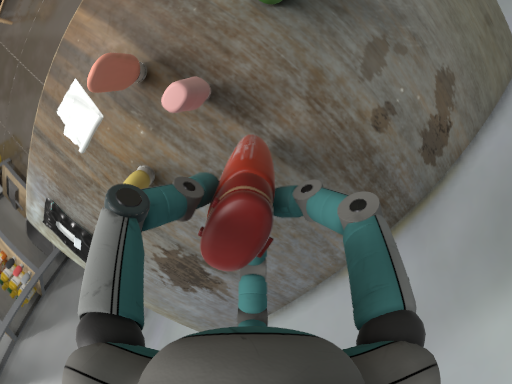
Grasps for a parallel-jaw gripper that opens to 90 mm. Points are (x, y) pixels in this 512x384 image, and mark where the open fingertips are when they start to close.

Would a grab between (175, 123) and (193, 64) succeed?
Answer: Yes

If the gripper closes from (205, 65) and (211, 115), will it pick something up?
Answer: No

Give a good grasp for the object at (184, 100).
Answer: [[183, 69], [191, 118]]

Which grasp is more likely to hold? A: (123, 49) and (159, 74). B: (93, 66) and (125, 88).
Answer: B

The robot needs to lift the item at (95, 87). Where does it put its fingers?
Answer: [[96, 100], [125, 44]]

